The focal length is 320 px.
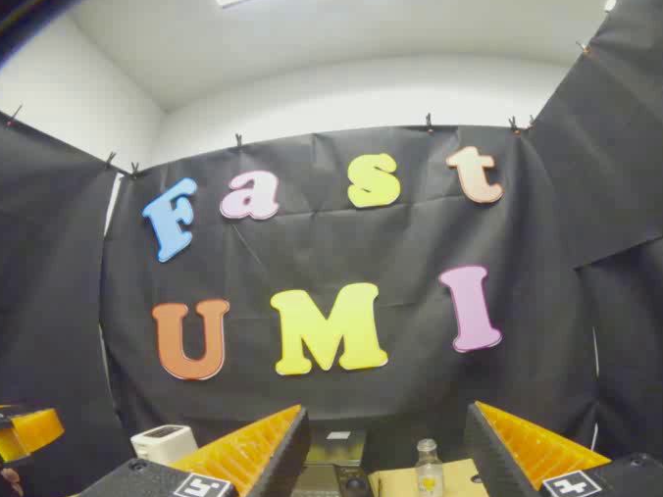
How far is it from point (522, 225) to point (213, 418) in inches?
49.24

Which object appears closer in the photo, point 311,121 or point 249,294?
point 249,294

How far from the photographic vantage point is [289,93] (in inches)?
66.77

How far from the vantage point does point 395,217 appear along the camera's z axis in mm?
1019

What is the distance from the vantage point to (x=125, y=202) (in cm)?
103.7

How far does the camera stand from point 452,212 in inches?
38.48

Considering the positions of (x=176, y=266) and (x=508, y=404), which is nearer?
(x=508, y=404)

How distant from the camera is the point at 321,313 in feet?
3.028

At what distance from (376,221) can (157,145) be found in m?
1.638

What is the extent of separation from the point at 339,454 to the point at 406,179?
973 millimetres

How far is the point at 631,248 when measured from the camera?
1.804 ft

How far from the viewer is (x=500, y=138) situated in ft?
3.570

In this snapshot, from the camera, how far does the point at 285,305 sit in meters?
0.950

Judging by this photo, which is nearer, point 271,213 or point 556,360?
point 556,360

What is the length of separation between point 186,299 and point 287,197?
529 millimetres

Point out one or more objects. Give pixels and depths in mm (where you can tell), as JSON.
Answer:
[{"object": "toaster", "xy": [164, 444], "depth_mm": 593}, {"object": "glass bottle", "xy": [428, 472]}, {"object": "oven", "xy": [332, 486], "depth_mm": 418}]

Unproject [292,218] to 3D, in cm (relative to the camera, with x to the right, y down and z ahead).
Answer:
(-13.5, -12.0, 107.6)

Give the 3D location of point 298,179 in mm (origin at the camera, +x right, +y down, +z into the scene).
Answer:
(-127, -290, 1145)
